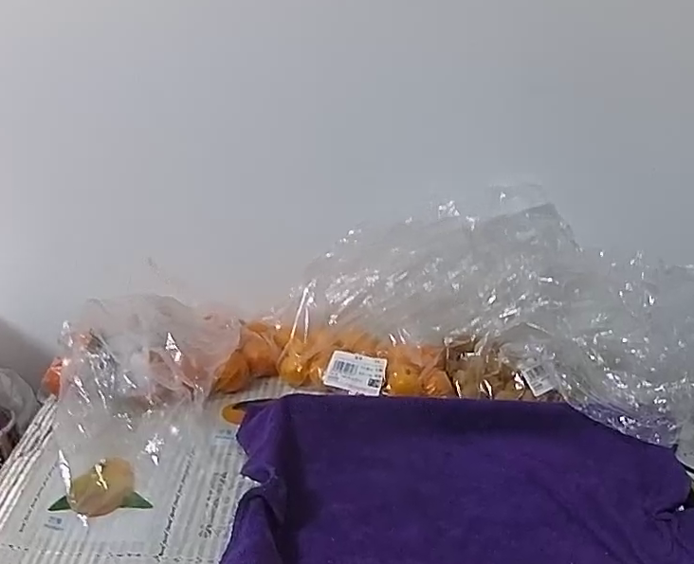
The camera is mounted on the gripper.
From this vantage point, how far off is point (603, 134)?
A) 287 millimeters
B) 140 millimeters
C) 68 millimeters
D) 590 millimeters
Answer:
D)
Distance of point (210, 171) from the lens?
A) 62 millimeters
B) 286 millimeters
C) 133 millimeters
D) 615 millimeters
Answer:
D)
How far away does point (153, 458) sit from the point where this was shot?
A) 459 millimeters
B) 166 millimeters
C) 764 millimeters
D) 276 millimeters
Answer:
A)
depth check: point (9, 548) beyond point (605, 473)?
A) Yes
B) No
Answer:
B)
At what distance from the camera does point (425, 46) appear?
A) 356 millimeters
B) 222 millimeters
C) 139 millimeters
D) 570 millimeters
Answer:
D)
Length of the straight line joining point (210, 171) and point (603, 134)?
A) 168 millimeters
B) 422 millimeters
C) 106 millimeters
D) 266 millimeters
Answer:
B)
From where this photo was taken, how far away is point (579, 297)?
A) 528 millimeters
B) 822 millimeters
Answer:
A)
